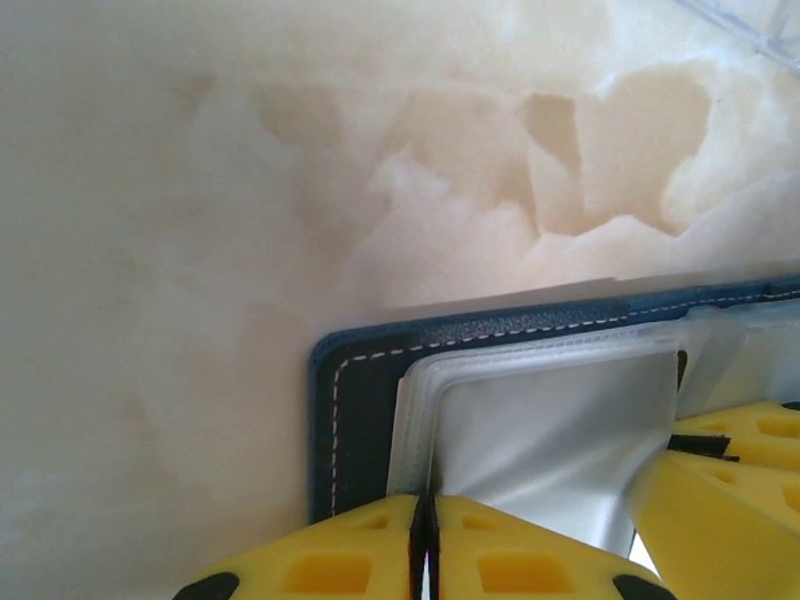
[request] What lateral correction lines the TCP up with the card holder at column 352, row 404?
[reply] Just about 0.011 metres left.
[request] The card holder at column 352, row 404: does the gripper go up or down in its camera picture to point straight at it?
[reply] That's a move up.
[request] Could you estimate how far the card holder at column 352, row 404 is from the camera?
[reply] About 0.078 metres from the camera.
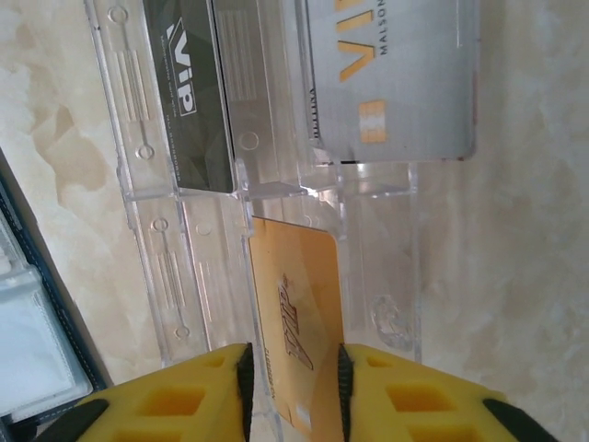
[request] Could you estimate how far the orange card at column 294, row 295 is from the camera?
[reply] About 0.120 metres from the camera.
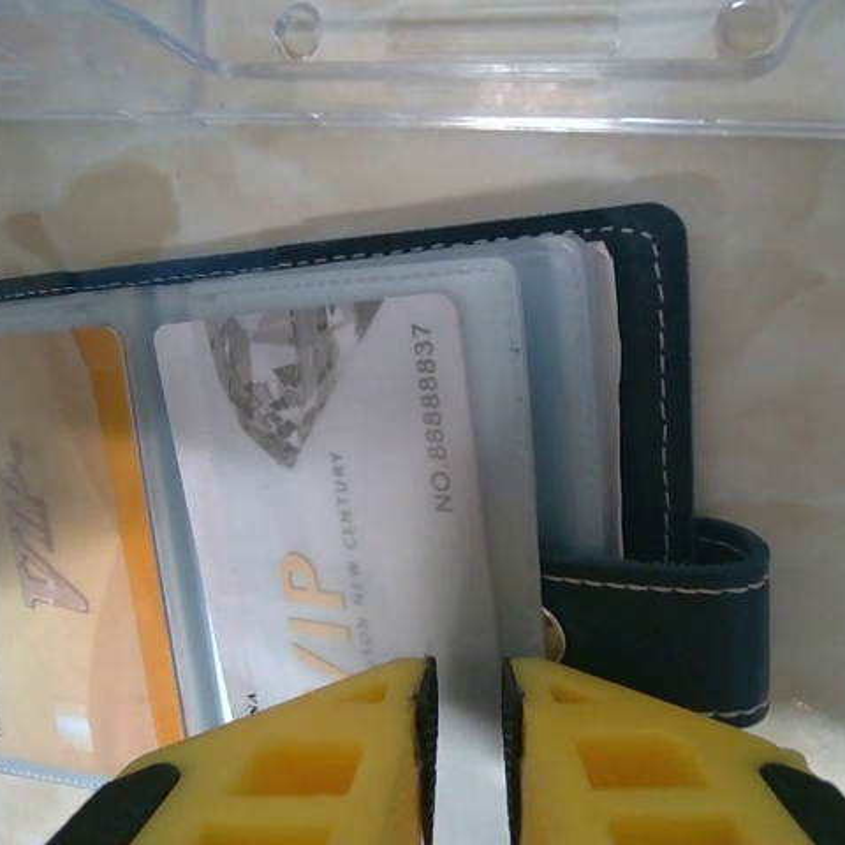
[request] Could you estimate how far the yellow-orange card at column 53, row 581 is from the camera?
[reply] About 0.126 metres from the camera.
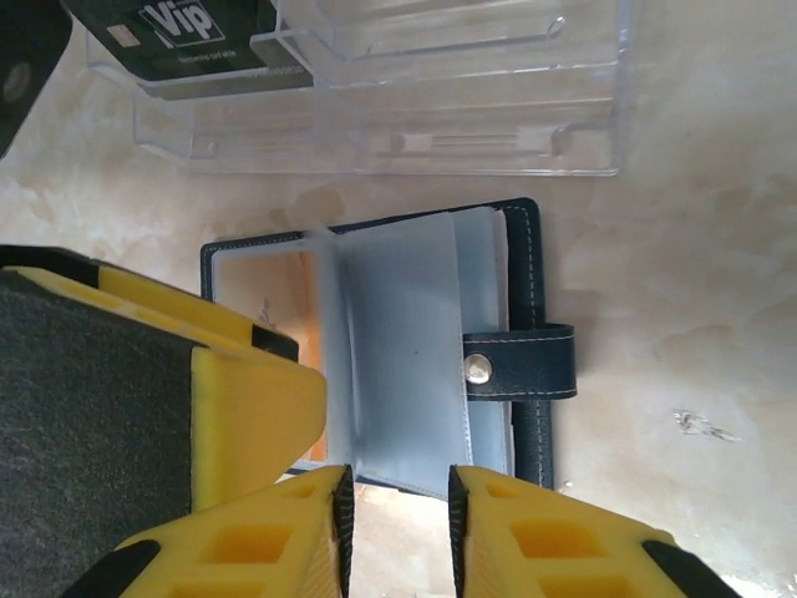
[request] Could you estimate how far the orange card at column 292, row 310 is from the camera?
[reply] About 0.201 metres from the camera.
